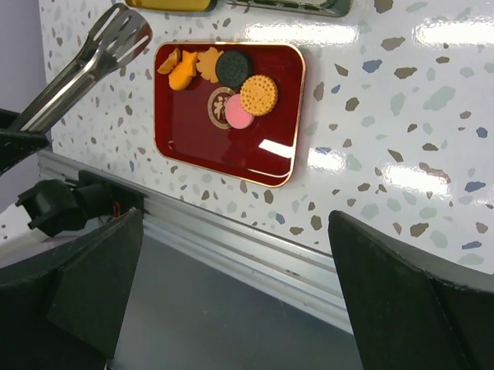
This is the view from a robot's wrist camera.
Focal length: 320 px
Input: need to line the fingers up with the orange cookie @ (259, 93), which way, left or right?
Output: right
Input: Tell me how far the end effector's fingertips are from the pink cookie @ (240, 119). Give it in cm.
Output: 28.1 cm
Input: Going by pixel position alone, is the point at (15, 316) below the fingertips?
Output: yes
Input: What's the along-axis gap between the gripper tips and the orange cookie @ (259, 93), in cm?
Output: 24.1 cm
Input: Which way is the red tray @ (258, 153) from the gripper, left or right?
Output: right
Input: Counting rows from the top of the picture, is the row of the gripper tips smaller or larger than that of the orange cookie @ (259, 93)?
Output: larger
